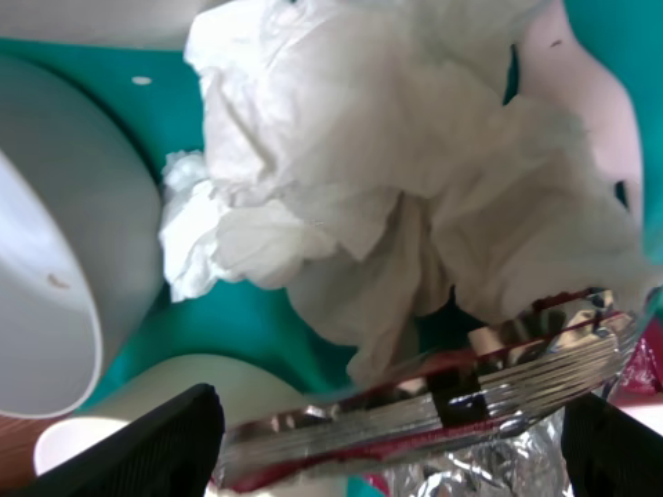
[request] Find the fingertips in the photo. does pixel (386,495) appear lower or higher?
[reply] lower
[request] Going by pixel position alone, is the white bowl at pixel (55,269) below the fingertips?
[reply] no
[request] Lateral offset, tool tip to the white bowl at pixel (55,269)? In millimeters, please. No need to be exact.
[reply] 134 mm left
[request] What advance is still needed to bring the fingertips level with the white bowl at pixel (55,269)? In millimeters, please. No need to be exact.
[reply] 84 mm
